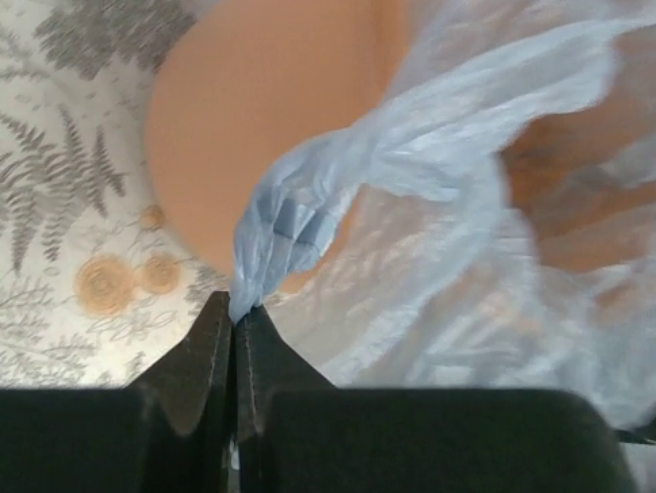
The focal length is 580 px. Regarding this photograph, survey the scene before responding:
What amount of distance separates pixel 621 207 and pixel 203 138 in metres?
0.217

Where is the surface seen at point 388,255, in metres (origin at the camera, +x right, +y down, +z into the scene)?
(0.018, 0.003, 0.184)

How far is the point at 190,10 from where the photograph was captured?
41.2 centimetres

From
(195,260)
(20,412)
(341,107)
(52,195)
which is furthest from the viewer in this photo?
(195,260)

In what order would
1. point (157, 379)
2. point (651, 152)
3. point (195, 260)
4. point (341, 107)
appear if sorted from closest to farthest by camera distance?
point (157, 379) → point (341, 107) → point (651, 152) → point (195, 260)

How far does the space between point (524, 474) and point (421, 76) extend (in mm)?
173

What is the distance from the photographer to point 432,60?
0.194 metres

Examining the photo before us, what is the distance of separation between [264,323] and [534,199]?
0.267 meters

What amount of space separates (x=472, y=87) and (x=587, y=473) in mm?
147

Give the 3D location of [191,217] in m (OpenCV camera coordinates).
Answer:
(-0.086, -0.018, 0.354)

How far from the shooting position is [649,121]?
12.01 inches

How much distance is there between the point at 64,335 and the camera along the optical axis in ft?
1.141

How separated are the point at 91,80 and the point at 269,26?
17.1 centimetres

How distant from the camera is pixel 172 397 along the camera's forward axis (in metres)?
0.078

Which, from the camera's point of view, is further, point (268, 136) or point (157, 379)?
point (268, 136)

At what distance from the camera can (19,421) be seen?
31 mm

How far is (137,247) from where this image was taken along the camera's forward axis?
38.1 cm

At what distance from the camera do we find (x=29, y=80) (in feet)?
1.098

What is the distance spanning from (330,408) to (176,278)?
38.2cm

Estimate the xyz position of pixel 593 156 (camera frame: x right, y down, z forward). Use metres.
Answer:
(0.139, -0.048, 0.329)

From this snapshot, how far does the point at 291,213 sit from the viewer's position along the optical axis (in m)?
0.133

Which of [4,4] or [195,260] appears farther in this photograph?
[195,260]

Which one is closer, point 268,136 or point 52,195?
point 268,136
